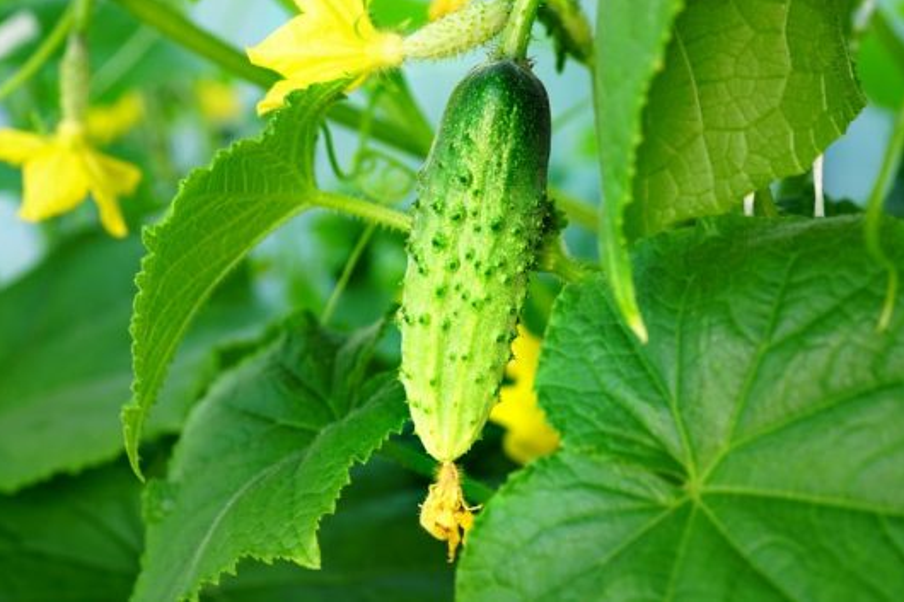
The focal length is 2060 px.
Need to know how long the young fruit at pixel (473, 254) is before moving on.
9.1 cm

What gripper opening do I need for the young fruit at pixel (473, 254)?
2.4 cm

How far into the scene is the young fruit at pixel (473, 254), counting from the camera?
39.0 cm

